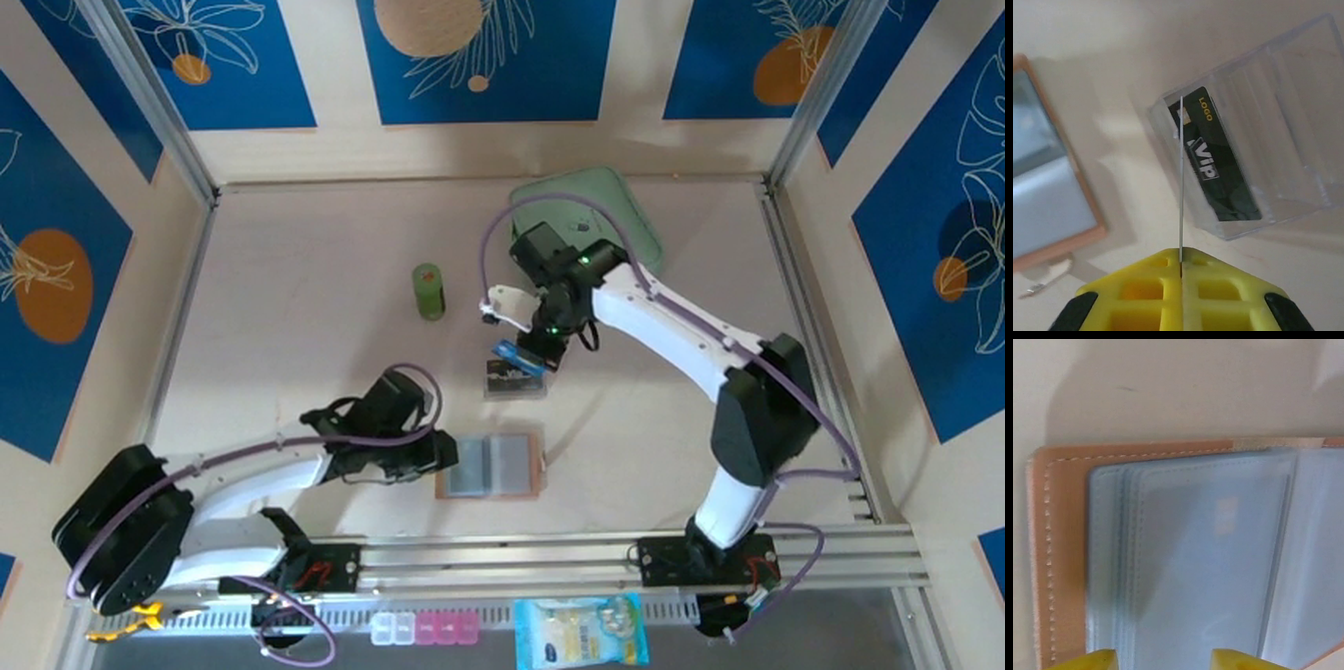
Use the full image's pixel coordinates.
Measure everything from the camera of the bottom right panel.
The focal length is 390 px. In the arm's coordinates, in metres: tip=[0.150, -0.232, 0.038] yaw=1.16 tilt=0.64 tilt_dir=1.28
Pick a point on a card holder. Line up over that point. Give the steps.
Card holder: pixel (1216, 575)
Spot straight below the gripper: (1135, 642)
Gap right in the picture ≈ 0.028 m
Gap up in the picture ≈ 0.012 m
Picture right, in the arm's axes = (cos(yaw), sin(yaw)) = (cos(1.16), sin(1.16)) = (0.399, 0.917)
Picture up, in the arm's axes = (-sin(yaw), cos(yaw)) = (-0.917, 0.399)
Move = gap right × picture right + gap up × picture up = 0.028 × (0.399, 0.917) + 0.012 × (-0.917, 0.399) = (0.000, 0.030) m
Target = tip + move = (0.150, -0.232) + (0.000, 0.030) = (0.150, -0.202) m
Distance to move = √(0.000² + 0.030²) = 0.030 m
Lined up already (within 0.02 m)? 0.030 ≥ 0.02, so no
